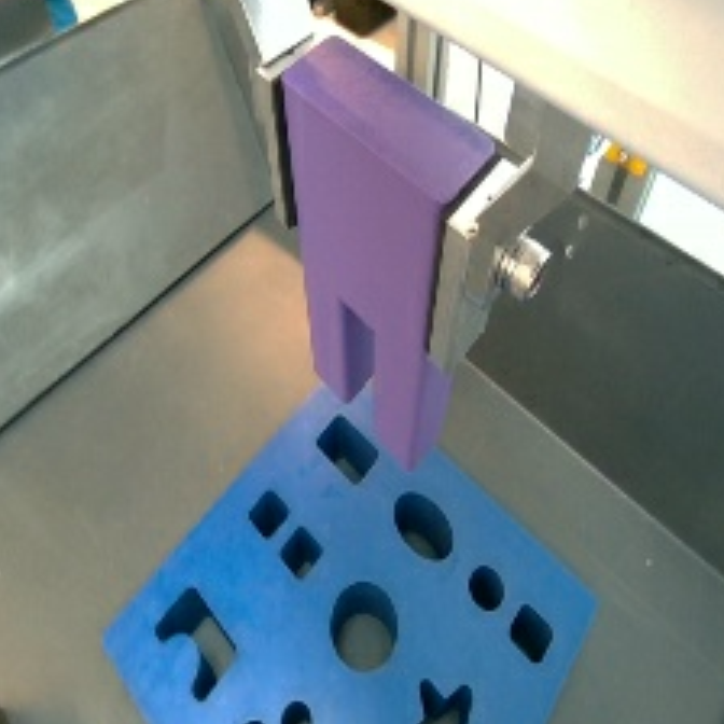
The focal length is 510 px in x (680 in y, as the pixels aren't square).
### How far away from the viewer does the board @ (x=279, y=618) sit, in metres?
About 0.322 metres

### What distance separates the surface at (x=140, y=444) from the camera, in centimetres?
About 44.1 centimetres

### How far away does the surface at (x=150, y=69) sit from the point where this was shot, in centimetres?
About 52.8 centimetres

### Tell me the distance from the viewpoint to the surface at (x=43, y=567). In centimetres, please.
About 38.7 centimetres

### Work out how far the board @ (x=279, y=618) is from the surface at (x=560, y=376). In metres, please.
About 0.265 metres

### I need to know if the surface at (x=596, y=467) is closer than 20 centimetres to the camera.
Nope

